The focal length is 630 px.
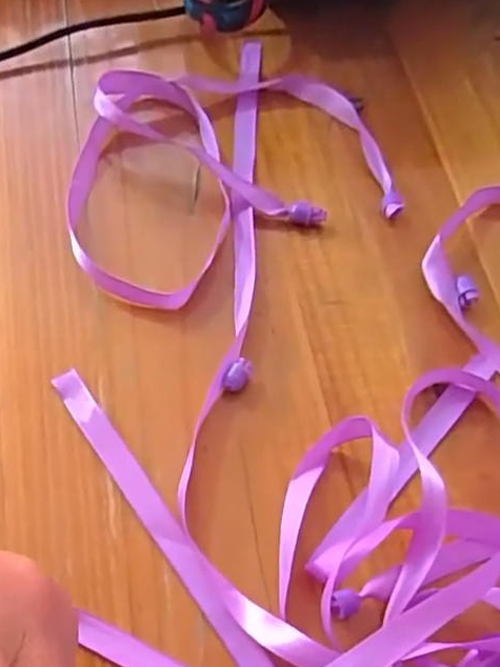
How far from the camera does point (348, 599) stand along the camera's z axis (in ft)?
0.640

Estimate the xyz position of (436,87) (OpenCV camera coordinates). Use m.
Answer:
(0.093, -0.120, 0.362)

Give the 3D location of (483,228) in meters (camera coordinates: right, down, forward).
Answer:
(0.102, -0.042, 0.302)

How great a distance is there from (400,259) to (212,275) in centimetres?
8.2

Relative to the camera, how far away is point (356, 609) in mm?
195

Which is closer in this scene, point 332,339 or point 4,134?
point 332,339

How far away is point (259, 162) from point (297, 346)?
102mm

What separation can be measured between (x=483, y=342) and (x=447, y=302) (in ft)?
0.070

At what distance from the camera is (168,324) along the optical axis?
25.5cm

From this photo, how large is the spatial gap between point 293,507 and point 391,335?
0.085 metres

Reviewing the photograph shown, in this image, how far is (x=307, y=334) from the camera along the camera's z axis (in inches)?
10.10

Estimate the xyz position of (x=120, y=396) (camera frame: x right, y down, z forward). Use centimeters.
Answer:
(-4.9, 2.5, 23.5)

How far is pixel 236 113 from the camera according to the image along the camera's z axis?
32.0 centimetres

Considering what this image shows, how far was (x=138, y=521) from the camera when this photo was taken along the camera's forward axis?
0.678 feet

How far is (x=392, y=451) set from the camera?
0.677ft

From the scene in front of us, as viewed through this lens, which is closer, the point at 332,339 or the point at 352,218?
the point at 332,339

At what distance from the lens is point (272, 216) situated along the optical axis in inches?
11.27

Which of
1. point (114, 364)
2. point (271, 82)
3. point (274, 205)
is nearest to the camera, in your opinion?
point (114, 364)

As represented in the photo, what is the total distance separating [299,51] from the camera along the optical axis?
1.154 ft

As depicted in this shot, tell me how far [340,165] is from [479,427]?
13.9 centimetres

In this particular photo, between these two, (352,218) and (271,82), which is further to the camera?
(271,82)

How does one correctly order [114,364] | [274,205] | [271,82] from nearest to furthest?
1. [114,364]
2. [274,205]
3. [271,82]

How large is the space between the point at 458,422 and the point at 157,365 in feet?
0.378
